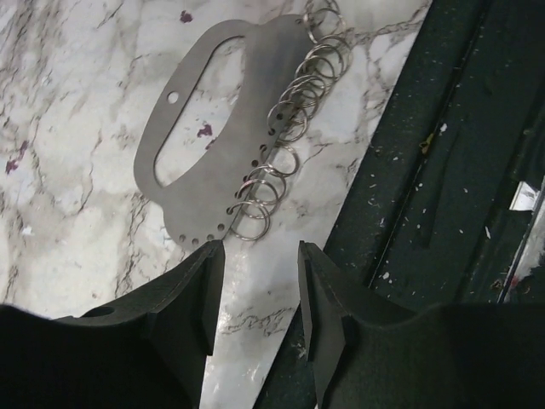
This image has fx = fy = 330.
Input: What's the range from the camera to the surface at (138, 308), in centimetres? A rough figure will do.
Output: approx. 8 cm
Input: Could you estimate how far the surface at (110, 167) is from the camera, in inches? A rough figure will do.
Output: approx. 8 in
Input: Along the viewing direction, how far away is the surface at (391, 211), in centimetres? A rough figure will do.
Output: approx. 19 cm
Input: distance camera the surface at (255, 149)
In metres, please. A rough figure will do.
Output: approx. 0.20 m
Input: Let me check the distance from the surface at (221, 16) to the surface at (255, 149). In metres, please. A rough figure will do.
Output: approx. 0.09 m
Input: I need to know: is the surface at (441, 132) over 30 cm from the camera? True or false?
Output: false
